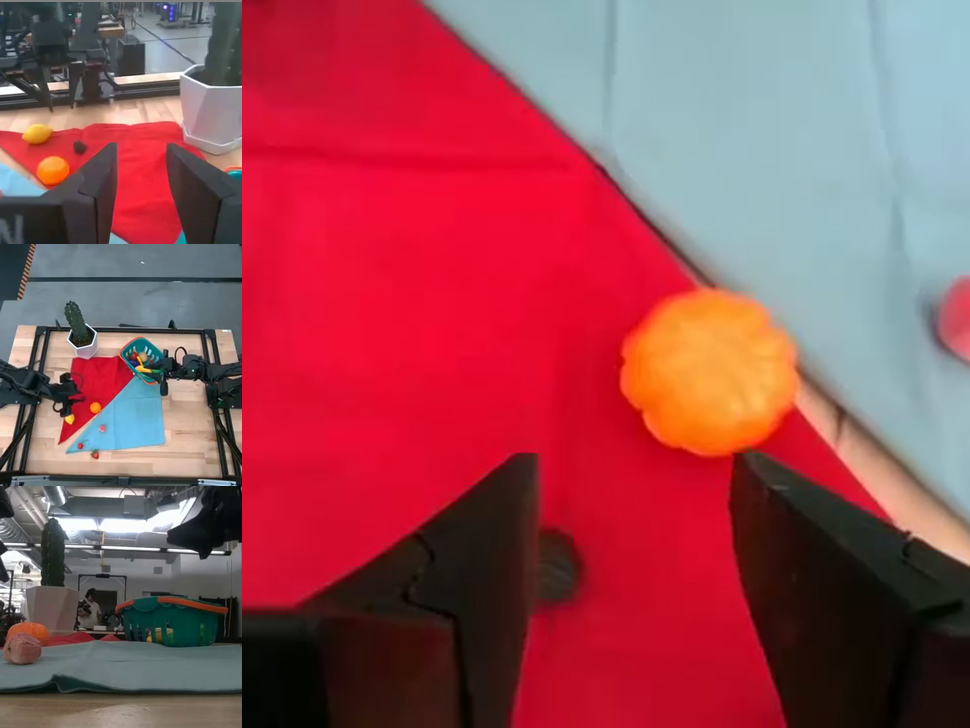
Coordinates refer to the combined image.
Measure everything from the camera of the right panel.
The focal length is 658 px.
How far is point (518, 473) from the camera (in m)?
0.095
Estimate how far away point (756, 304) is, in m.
0.198
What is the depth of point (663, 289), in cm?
22.3
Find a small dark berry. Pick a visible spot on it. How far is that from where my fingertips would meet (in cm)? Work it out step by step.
Where the fingertips would meet: pixel (621, 485), depth ≈ 11.0 cm
Small dark berry: pixel (554, 567), depth ≈ 18.1 cm
Ahead = object depth - fingertip depth = 18.1 - 11.0 = 7.1 cm
Right of the fingertips ≈ -1.2 cm
Down from the fingertips ≈ 3.5 cm
Total distance = sqrt(ahead^2 + right^2 + down^2) = sqrt(7.1^2 + (-1.2)^2 + 3.5^2) = 8.0 cm
